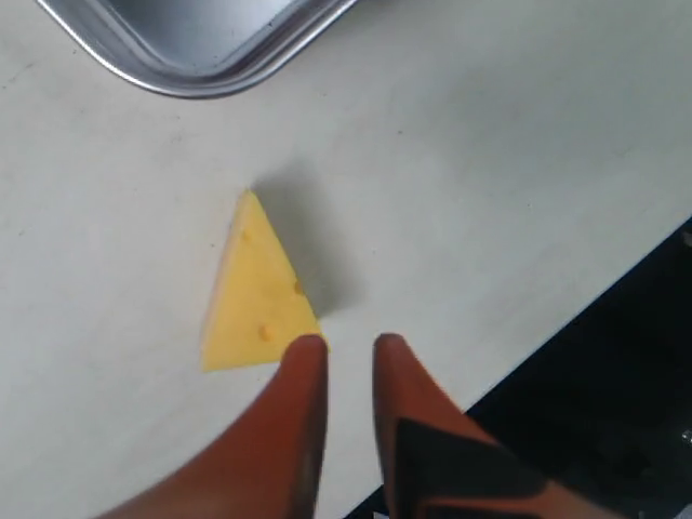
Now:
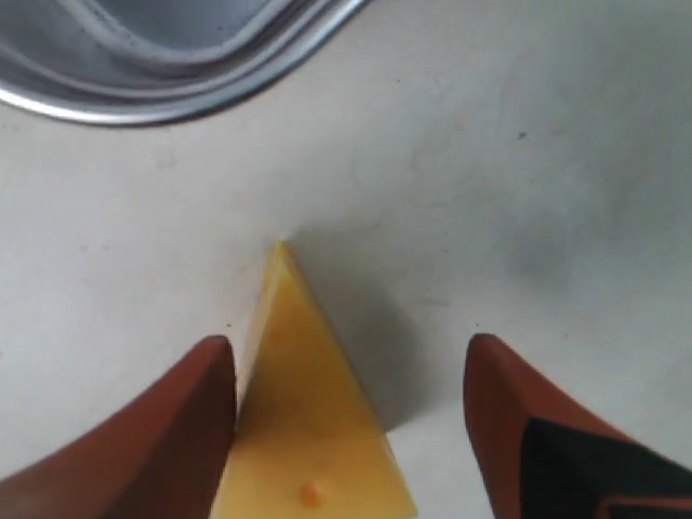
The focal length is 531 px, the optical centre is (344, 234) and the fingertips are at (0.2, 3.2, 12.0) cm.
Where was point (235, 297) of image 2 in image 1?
[216, 227]
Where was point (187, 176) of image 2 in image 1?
[190, 148]
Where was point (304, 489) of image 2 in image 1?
[261, 328]
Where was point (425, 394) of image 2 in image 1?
[340, 296]
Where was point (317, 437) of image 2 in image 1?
[269, 297]
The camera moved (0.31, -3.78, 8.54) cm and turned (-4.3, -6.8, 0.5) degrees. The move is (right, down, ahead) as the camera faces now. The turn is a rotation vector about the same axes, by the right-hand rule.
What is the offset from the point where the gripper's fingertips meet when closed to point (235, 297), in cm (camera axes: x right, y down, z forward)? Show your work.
Same point in image 1: (216, 227)
Lens distortion: small
Without the rotation = (216, 227) rotated by (4.3, 6.8, -0.5) degrees = (281, 188)
Shift in y = 188 − 297 = -109 px
Pixels from centre = 188 − 234 = -46 px
Depth = (focal length × move down − pixels from centre × move ahead) ÷ shift = (531 × (-3.78) − (-46) × 8.54) ÷ (-109) = (-2007.18 − (-392.84)) ÷ (-109) = -1614.34 ÷ (-109) = 14.8 cm
Right of the camera = (x − centre x) × depth ÷ focal length = (235 − 344) × 14.8 ÷ 531 = -3.0 cm
Down from the camera = (y − centre y) × depth ÷ focal length = (297 − 234) × 14.8 ÷ 531 = 1.8 cm
Offset = (right, down, depth) − fingertips = (-3.0, 1.8, 14.8) − (0.2, 3.2, 12.0) = (-3.2, -1.4, 2.8) cm
Between the fingers? no
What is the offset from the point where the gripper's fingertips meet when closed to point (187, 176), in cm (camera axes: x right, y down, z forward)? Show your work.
Same point in image 1: (190, 148)
Lens distortion: small
Without the rotation = (190, 148) rotated by (4.3, 6.8, -0.5) degrees = (254, 110)
Shift in x = 254 − 187 = 67 px
Pixels from centre = 254 − 344 = -90 px
Depth = (focal length × move right − pixels from centre × move ahead) ÷ shift = (531 × 0.31 − (-90) × 8.54) ÷ 67 = (164.61 − (-768.6)) ÷ 67 = 933.21 ÷ 67 = 13.9 cm
Right of the camera = (x − centre x) × depth ÷ focal length = (187 − 344) × 13.9 ÷ 531 = -4.1 cm
Down from the camera = (y − centre y) × depth ÷ focal length = (176 − 234) × 13.9 ÷ 531 = -1.5 cm
Offset = (right, down, depth) − fingertips = (-4.1, -1.5, 13.9) − (0.2, 3.2, 12.0) = (-4.3, -4.7, 1.9) cm
Between the fingers? no
